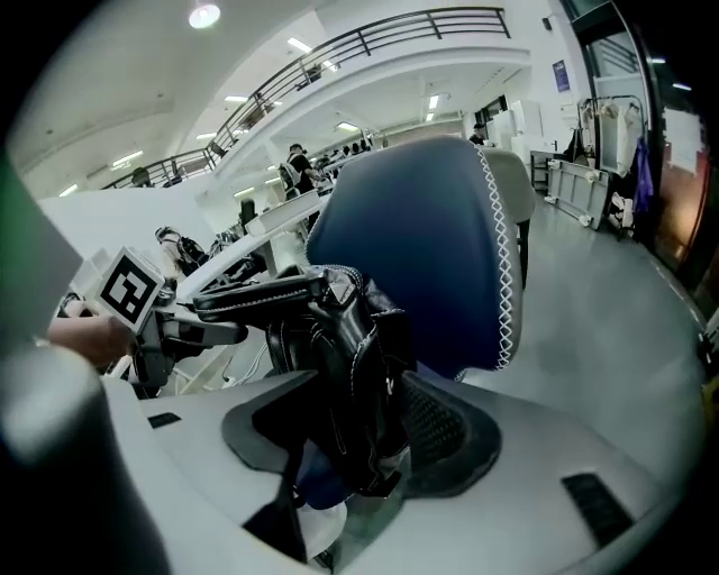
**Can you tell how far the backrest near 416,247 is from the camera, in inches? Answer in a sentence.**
In this image, the depth of the backrest near 416,247 is roughly 8.4 in.

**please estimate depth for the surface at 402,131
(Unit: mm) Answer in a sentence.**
The estimated depth of the surface at 402,131 from the camera is 3738 mm.

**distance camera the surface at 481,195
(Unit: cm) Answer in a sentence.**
The surface at 481,195 sits 13.3 cm from the camera.

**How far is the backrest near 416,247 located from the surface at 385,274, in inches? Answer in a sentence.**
The estimated distance from the surface at 385,274 to the backrest near 416,247 is 3.0 in.

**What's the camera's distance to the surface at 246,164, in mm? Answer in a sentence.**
From where the picture was taken, the surface at 246,164 is about 3169 mm away.

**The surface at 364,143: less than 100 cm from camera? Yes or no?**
no

